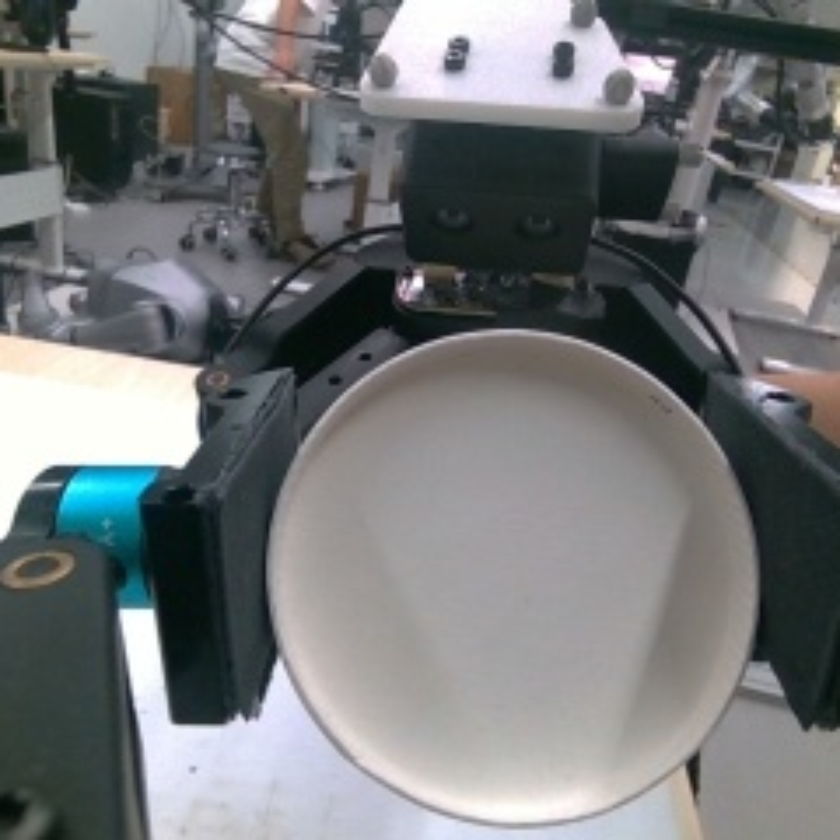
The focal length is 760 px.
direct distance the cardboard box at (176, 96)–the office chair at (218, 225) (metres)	1.503
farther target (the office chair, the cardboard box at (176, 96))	cardboard box
